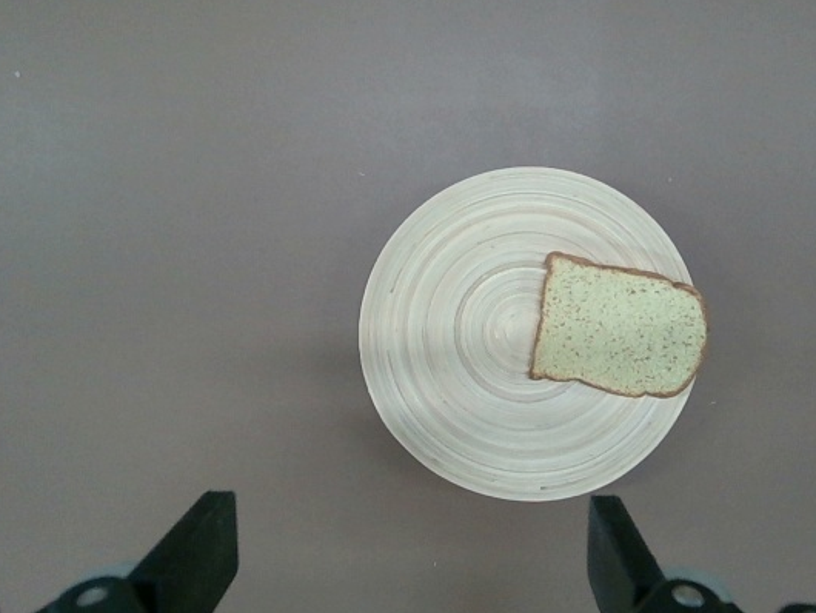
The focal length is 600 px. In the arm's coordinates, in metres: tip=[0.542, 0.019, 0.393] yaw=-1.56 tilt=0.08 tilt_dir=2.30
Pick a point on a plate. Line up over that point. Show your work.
Plate: at (450, 313)
Where the gripper would land: (466, 290)
Error right in the picture ≈ -0.015 m
Error up in the picture ≈ -0.021 m
Picture right, in the arm's axes = (cos(yaw), sin(yaw)) = (cos(-1.56), sin(-1.56)) = (0.011, -1.000)
Picture up, in the arm's axes = (-sin(yaw), cos(yaw)) = (1.000, 0.011)
Move = error right × picture right + error up × picture up = -0.015 × (0.011, -1.000) + (-0.021) × (1.000, 0.011) = (-0.021, 0.015) m
Target = tip + move = (0.542, 0.019) + (-0.021, 0.015) = (0.521, 0.034) m
Length of the move = √((-0.021)² + 0.015²) = 0.026 m
Lined up already (within 0.02 m)? 0.026 ≥ 0.02, so no
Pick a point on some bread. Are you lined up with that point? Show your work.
Bread: at (624, 331)
Where the gripper would land: (466, 290)
Error right in the picture ≈ 0.136 m
Error up in the picture ≈ -0.031 m
Picture right, in the arm's axes = (cos(yaw), sin(yaw)) = (cos(-1.56), sin(-1.56)) = (0.011, -1.000)
Picture up, in the arm's axes = (-sin(yaw), cos(yaw)) = (1.000, 0.011)
Move = error right × picture right + error up × picture up = 0.136 × (0.011, -1.000) + (-0.031) × (1.000, 0.011) = (-0.030, -0.136) m
Target = tip + move = (0.542, 0.019) + (-0.030, -0.136) = (0.512, -0.117) m
Length of the move = √((-0.030)² + (-0.136)²) = 0.139 m
Lined up (within 0.02 m)? 0.139 ≥ 0.02, so no
